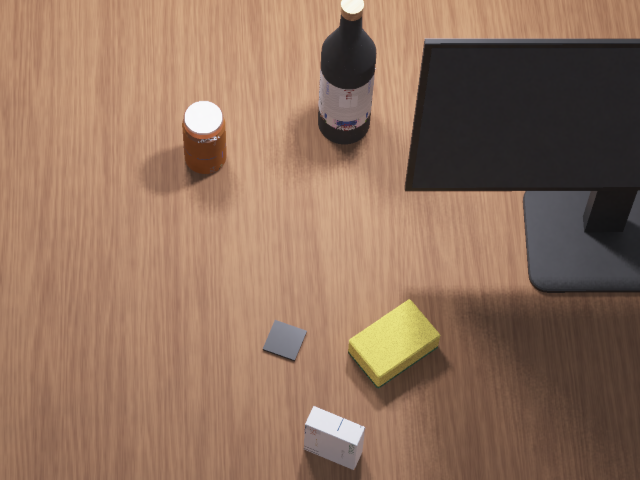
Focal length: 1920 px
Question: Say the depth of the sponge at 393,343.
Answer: 259 cm

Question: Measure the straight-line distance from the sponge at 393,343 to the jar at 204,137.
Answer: 39 cm

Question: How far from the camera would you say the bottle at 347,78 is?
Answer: 261 cm

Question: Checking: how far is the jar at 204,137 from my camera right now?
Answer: 265 cm

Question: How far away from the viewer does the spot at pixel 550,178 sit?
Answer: 254 cm

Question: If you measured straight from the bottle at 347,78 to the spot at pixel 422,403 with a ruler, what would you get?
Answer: 45 cm

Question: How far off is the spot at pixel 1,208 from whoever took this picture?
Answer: 271 cm

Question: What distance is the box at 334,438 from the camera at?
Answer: 247 cm

